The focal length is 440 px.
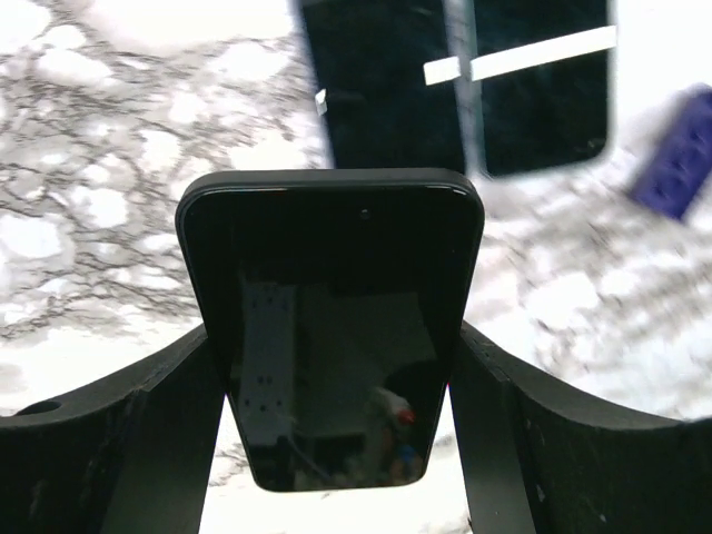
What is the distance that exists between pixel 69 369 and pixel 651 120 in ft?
1.177

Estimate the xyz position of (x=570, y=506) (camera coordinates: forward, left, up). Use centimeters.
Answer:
(6.4, -3.2, -3.5)

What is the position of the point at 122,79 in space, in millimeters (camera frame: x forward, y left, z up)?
(211, 116, 95)

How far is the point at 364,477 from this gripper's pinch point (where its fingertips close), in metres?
0.060

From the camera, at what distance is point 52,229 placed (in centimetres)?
23.1

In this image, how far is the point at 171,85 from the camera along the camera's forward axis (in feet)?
0.701

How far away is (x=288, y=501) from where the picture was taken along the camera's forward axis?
0.966 feet

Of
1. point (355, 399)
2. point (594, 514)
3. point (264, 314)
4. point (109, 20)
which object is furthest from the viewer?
point (109, 20)

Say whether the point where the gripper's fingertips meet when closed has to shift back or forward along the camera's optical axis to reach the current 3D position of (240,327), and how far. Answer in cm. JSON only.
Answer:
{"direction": "back", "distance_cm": 3.5}

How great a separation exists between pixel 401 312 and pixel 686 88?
0.226m

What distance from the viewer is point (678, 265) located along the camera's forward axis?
0.850 feet

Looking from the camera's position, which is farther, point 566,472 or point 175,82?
point 175,82

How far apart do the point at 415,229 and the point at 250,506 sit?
27.2 cm

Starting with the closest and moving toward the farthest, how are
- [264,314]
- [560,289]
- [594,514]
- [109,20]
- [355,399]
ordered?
[594,514], [264,314], [355,399], [109,20], [560,289]

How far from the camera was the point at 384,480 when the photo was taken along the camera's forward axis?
6.42 inches

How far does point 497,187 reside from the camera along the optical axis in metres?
0.238

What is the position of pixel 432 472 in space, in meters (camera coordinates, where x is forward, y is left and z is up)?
(0.295, -0.050, -0.136)

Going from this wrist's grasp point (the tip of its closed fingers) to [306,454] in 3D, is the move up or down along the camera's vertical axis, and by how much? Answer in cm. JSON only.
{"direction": "down", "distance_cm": 4.5}

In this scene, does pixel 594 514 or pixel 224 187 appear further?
pixel 224 187

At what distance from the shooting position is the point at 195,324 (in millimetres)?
252

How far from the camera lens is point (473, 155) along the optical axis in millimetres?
225

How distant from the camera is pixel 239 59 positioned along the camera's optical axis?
0.695ft

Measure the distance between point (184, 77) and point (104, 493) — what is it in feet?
0.654

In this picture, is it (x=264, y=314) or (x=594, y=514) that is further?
(x=264, y=314)

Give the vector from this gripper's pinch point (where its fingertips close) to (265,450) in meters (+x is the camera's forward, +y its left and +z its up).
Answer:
(0.001, 0.026, -0.043)

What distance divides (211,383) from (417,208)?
0.075 metres

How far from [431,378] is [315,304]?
46 mm
